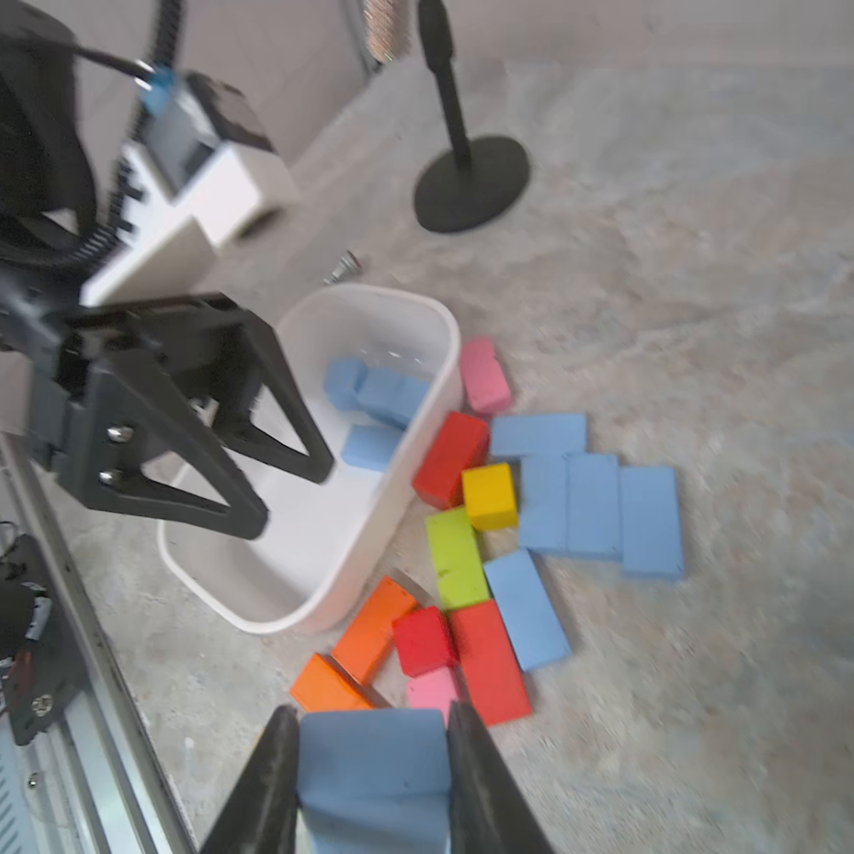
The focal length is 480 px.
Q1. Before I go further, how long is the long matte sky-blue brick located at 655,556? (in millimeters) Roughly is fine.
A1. Roughly 62 millimeters at its longest.

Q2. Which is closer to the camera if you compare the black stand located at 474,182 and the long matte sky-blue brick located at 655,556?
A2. Going with the long matte sky-blue brick.

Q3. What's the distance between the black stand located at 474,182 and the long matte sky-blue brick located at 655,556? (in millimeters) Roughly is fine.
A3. Straight line: 366 millimeters.

